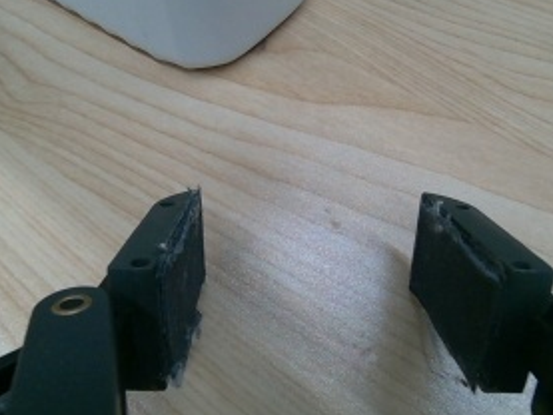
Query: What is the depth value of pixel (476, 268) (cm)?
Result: 7.3 centimeters
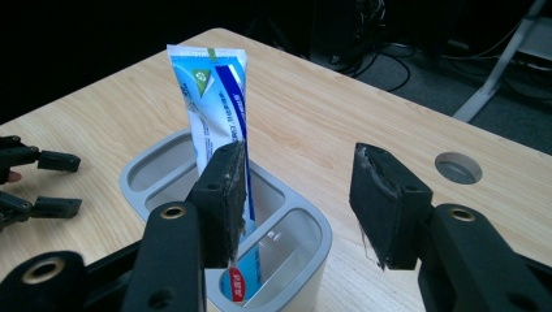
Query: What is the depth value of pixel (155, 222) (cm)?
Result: 6.6 centimeters
